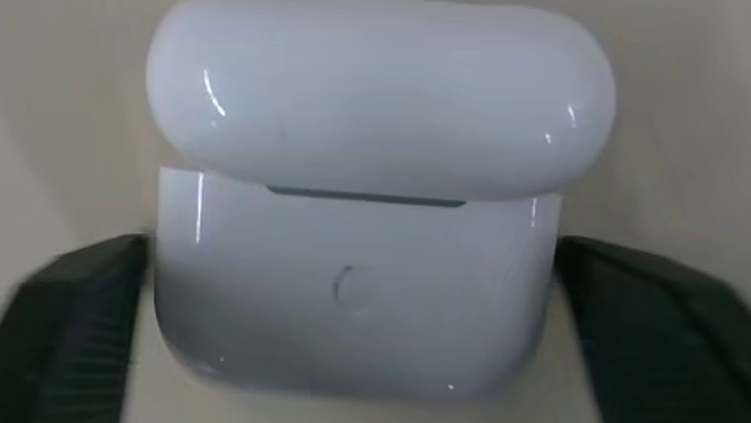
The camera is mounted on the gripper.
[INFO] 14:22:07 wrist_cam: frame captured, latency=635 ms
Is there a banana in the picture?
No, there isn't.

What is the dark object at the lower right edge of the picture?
A gripper finger

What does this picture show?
A glossy white earbud case with its lid partly open sits on a pale surface between two dark gripper fingers.

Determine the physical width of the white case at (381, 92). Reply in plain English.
About 50mm.

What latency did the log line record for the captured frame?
The recorded latency was 635 ms.

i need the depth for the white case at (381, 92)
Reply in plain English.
I'd estimate 73mm.

